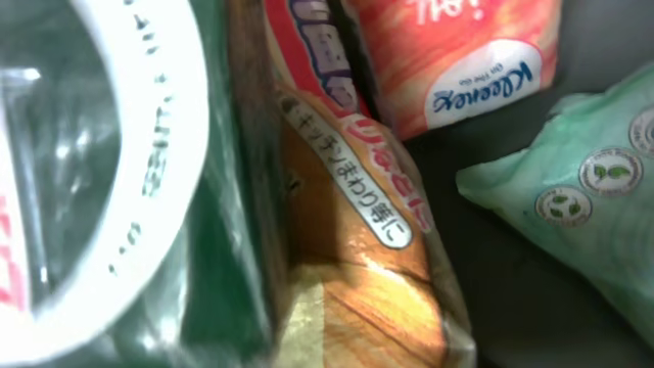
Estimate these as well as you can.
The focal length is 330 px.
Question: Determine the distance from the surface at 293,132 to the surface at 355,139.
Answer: Roughly 1.5cm.

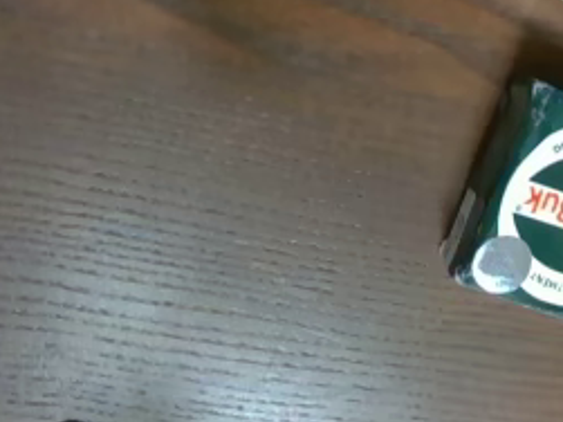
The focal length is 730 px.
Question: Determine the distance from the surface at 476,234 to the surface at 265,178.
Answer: Roughly 6.3cm.

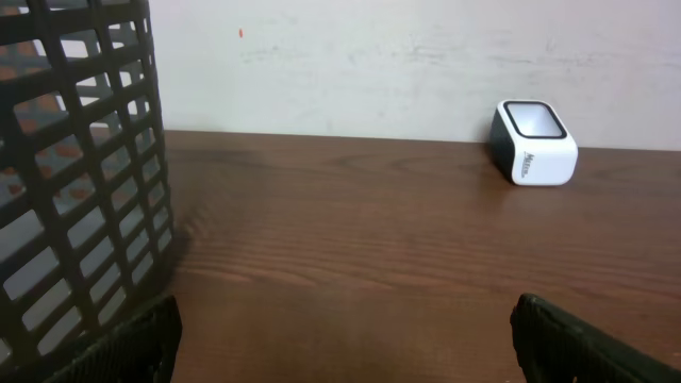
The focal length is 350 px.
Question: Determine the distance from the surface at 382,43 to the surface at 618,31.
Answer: Roughly 35.0cm.

